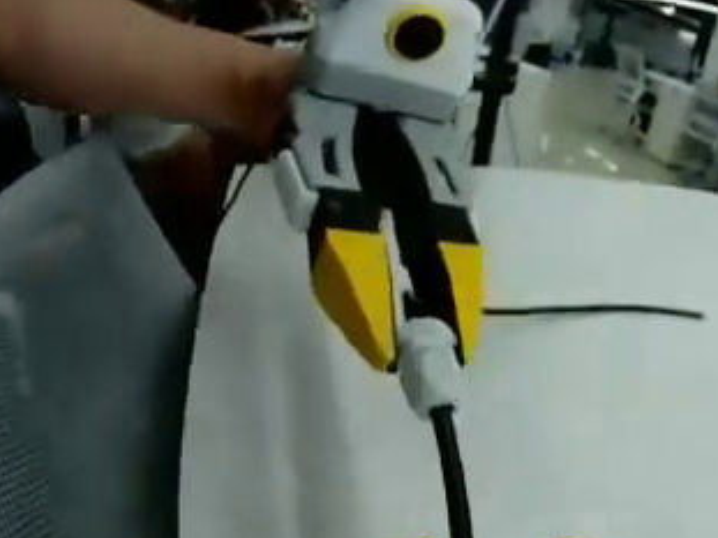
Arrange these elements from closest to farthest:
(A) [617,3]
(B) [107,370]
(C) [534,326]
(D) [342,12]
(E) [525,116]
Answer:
(D) [342,12] < (B) [107,370] < (C) [534,326] < (E) [525,116] < (A) [617,3]

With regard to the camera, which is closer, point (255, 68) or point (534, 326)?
point (255, 68)

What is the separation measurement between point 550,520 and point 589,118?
438.0 centimetres

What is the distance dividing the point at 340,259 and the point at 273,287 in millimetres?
264

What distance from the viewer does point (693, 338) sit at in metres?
0.384

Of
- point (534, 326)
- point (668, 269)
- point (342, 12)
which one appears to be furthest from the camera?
point (668, 269)

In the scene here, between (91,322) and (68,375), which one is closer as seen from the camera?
(68,375)

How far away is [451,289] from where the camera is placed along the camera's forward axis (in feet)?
0.573

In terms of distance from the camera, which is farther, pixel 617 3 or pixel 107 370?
pixel 617 3

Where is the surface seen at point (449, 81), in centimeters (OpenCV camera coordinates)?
(3.8, -8.7, 21.2)

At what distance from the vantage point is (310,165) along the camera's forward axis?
0.191 meters

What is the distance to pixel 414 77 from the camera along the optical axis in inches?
8.19

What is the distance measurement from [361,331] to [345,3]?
0.470 ft

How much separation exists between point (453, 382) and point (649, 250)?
516 millimetres

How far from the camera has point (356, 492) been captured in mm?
253

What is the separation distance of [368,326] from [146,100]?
8.94 inches

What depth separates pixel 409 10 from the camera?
188 mm

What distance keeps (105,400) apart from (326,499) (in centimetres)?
14.3

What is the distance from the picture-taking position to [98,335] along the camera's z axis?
0.893 ft

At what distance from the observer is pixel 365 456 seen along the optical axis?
275 millimetres

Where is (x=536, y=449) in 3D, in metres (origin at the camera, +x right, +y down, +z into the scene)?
(0.109, 0.114, 0.279)

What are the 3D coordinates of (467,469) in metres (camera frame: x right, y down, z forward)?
(0.061, 0.119, 0.267)

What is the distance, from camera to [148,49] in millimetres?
265
